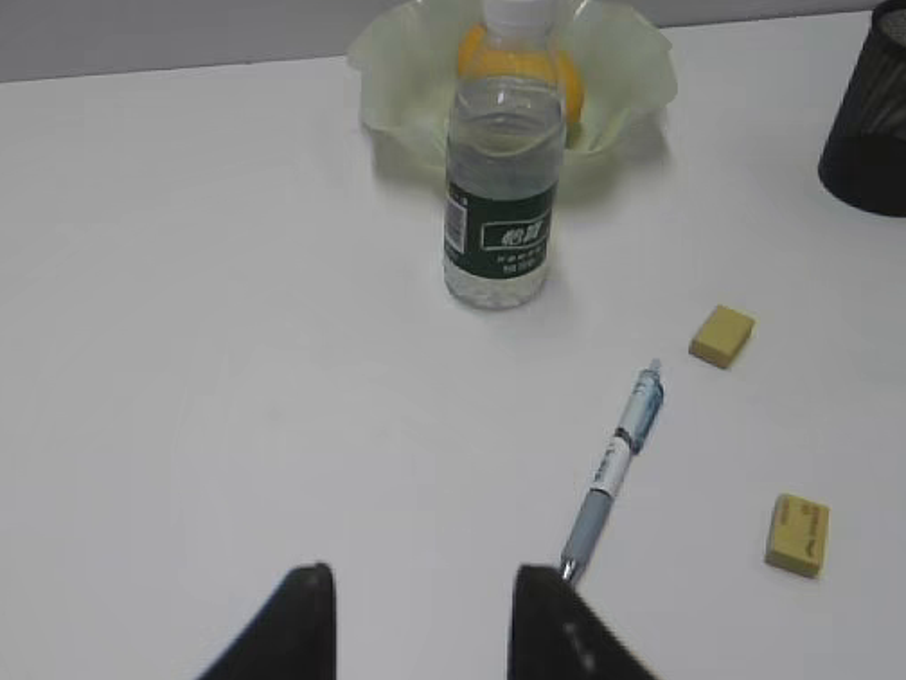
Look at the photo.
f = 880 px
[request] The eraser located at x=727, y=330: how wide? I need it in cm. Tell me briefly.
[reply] About 2.3 cm.
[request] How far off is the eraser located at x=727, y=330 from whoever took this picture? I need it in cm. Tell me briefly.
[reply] Depth: 47.0 cm.
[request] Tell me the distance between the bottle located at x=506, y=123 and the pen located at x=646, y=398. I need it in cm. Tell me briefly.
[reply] Close to 15.2 cm.
